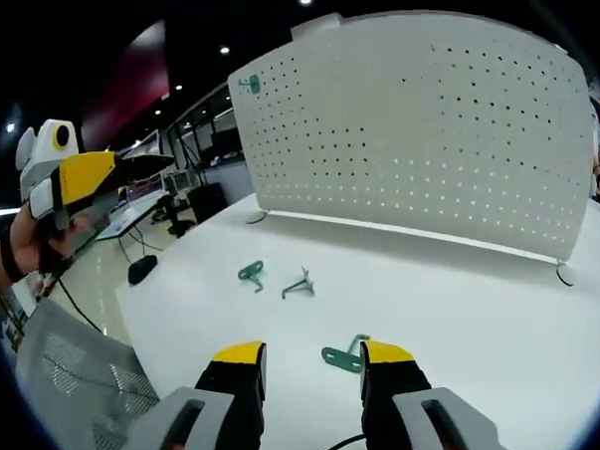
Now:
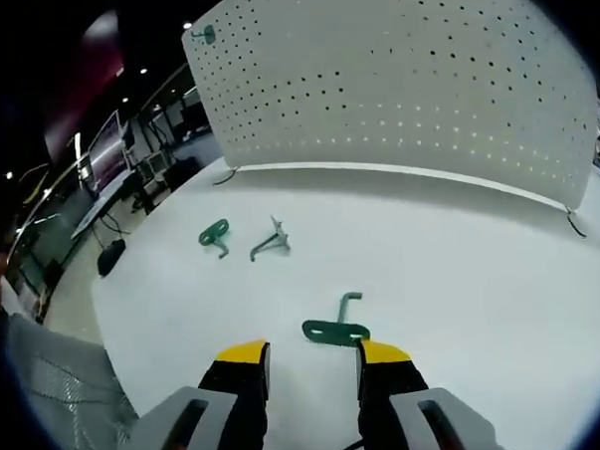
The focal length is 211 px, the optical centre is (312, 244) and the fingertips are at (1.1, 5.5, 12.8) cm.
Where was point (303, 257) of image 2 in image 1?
[326, 301]
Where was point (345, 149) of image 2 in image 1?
[367, 211]
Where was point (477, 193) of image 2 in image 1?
[477, 255]
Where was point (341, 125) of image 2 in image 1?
[365, 191]
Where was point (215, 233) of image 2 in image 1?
[252, 271]
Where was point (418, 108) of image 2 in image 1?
[432, 180]
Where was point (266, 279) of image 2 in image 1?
[292, 315]
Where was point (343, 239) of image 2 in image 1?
[358, 290]
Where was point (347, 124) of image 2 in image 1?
[371, 190]
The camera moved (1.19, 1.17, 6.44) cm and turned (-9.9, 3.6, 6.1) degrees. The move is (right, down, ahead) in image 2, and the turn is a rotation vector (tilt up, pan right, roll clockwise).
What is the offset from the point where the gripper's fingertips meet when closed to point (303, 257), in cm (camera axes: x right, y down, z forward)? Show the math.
Same point in image 1: (326, 301)
Lens distortion: too large to triangulate
Estimated depth ≈ 19.9 cm
Right of the camera = (x - centre x) * depth / focal length = (303 - 312) * 19.9 / 211 = -0.8 cm
Down from the camera = (y - centre y) * depth / focal length = (257 - 244) * 19.9 / 211 = 1.2 cm
From the fingertips = (right, down, depth) - fingertips = (-0.8, 1.2, 19.9) - (1.1, 5.5, 12.8) = (-1.9, -4.3, 7.1) cm
Would closing now pinch that exact spot? no
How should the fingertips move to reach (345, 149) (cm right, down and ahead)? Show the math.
Same point in image 1: (367, 211)
Lens distortion: too large to triangulate
Estimated depth ≈ 29.5 cm
Right of the camera ≈ 5.0 cm
Down from the camera ≈ -14.5 cm
From the fingertips = (right, down, depth) - fingertips = (5.0, -14.5, 29.5) - (1.1, 5.5, 12.8) = (3.9, -20.0, 16.7) cm
Would closing now pinch that exact spot? no
